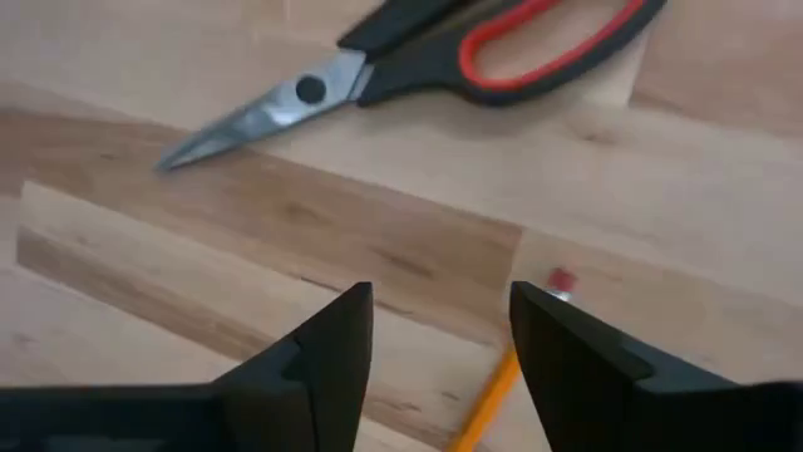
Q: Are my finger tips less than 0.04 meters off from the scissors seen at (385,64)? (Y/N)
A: N.
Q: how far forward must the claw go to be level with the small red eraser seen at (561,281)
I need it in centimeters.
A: Ignoring sideways offset, the small red eraser seen at (561,281) is ahead of the fingertips along the tool axis by 2.1 centimeters.
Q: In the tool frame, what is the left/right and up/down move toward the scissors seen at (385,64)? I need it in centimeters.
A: Aligning the claw with the scissors seen at (385,64) in the tool frame takes 1.8 centimeters left and 5.9 centimeters up.
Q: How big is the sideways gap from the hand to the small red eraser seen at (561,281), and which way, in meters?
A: To line the gripper up with the small red eraser seen at (561,281), it needs to move 0.039 meters right.
